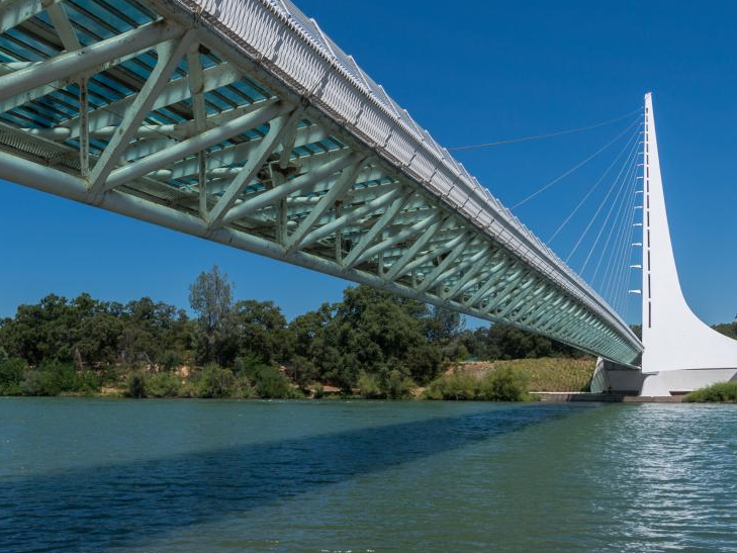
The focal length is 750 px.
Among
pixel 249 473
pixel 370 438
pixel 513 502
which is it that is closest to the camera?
pixel 513 502

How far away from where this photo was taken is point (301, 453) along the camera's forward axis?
26059mm

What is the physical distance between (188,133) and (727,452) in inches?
934

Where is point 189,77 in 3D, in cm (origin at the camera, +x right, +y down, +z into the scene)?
(-255, -284, 1048)

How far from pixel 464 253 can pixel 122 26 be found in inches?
656

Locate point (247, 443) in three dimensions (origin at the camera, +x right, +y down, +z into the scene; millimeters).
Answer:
(-4807, 6571, 29841)

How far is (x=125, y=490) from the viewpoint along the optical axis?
1758cm

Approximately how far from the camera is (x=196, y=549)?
1171 cm

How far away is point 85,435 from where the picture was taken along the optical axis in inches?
1322

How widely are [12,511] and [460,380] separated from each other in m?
67.6

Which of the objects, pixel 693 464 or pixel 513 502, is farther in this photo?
pixel 693 464

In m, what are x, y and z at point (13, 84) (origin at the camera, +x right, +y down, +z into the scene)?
(-3.70, -2.00, 7.59)

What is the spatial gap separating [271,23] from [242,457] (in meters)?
16.8

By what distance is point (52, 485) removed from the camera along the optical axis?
1837 cm

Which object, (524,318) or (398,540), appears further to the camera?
(524,318)

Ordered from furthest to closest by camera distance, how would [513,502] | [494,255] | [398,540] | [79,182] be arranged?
[494,255] → [513,502] → [398,540] → [79,182]

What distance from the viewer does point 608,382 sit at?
7704 cm

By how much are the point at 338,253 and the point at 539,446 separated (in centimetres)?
1555

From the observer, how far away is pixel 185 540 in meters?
12.4

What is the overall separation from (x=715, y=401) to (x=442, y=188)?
192ft

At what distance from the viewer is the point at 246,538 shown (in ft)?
41.1

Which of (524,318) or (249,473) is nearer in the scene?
(249,473)

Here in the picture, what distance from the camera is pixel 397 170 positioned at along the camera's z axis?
15.9m
